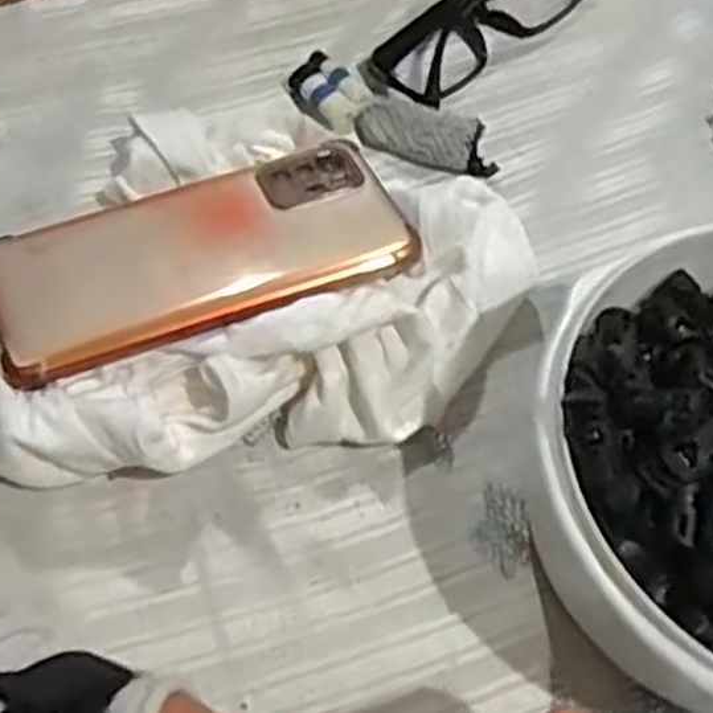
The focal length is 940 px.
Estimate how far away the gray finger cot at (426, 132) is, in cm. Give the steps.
Endpoints: (354, 131), (498, 166)
True size ≈ 6.6 cm
Size in the image = √((498 - 354)² + (166 - 131)²) = 148 px
Depth = focal length · true size / size in the image = 940 · 6.6 / 148 = 41.9 cm
